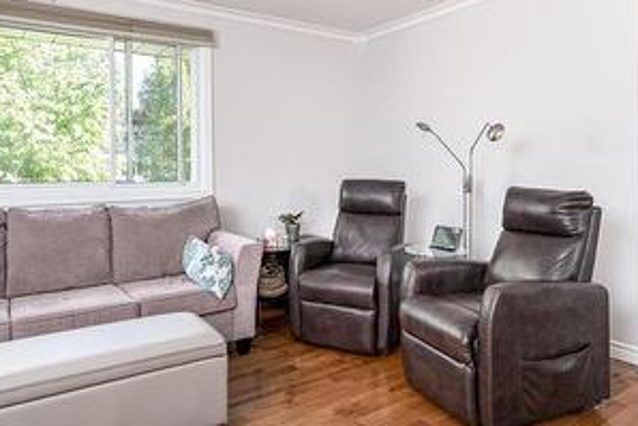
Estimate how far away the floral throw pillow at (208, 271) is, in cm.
273.7
